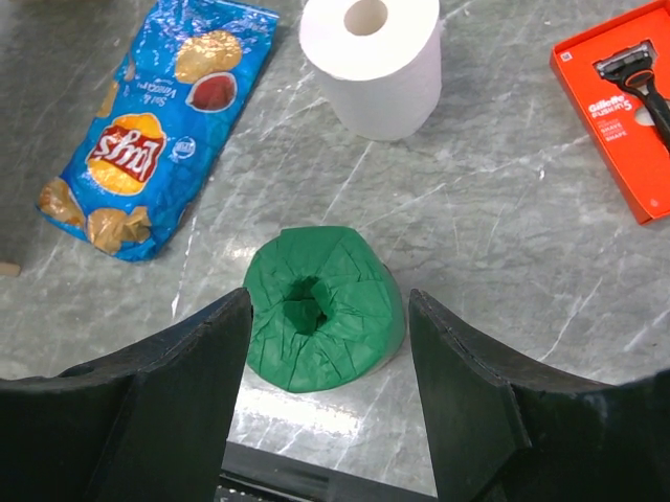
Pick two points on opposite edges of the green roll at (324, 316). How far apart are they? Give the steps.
Physical size ≈ 10.6 cm
Edges: (321, 227), (328, 388)
Size in pixels = √((328 - 321)² + (388 - 227)²) = 161 px
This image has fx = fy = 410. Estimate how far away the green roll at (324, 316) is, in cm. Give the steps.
Distance from the camera = focal length × physical size / size in pixels = 410 × 10.6 / 161 = 27.0 cm
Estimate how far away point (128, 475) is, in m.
0.069
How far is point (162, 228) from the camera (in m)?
0.426
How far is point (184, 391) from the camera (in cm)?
8.9
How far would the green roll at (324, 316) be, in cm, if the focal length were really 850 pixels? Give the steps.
Distance from the camera = focal length × physical size / size in pixels = 850 × 10.6 / 161 = 56.0 cm
